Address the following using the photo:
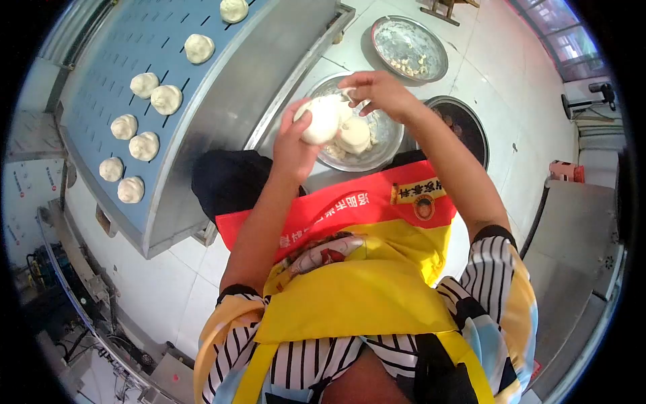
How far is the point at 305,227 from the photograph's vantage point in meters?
0.478

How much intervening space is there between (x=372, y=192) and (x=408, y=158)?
20.9 centimetres

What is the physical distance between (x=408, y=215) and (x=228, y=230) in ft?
1.337

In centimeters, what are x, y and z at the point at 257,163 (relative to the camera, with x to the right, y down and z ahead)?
(-14.2, -8.6, 46.9)

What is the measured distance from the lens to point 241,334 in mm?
191

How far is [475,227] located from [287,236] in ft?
1.237

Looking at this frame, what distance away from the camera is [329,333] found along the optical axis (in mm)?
172

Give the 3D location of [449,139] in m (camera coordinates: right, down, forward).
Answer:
(0.195, -0.090, 0.249)

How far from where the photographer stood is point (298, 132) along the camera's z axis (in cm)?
28.2

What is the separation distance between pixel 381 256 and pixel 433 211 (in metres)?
0.167

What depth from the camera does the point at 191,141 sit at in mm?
359

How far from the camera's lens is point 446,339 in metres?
0.145

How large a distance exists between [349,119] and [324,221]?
0.484 metres

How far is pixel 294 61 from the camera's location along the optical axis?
0.622 metres

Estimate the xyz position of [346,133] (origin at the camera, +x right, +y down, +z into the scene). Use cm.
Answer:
(11.2, -25.3, 74.6)

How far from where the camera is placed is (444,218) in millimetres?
397

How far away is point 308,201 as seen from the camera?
1.669 ft
